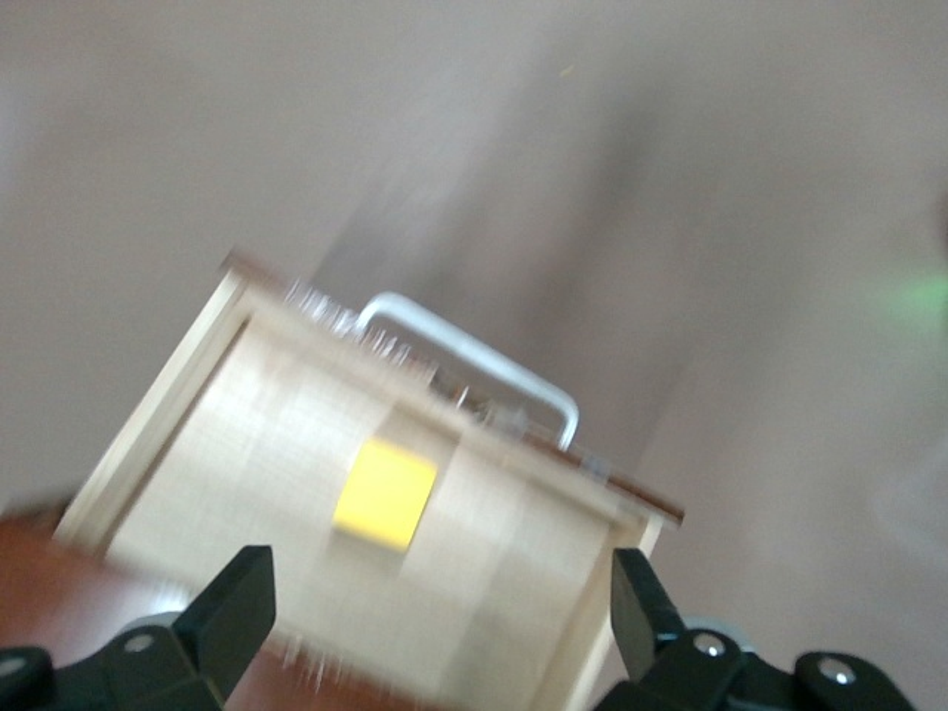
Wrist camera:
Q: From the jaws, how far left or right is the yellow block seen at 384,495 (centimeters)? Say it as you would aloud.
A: left five centimetres
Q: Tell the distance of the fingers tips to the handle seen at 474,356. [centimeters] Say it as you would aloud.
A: thirty-eight centimetres
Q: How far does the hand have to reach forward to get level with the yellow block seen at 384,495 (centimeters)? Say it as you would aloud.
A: twenty centimetres
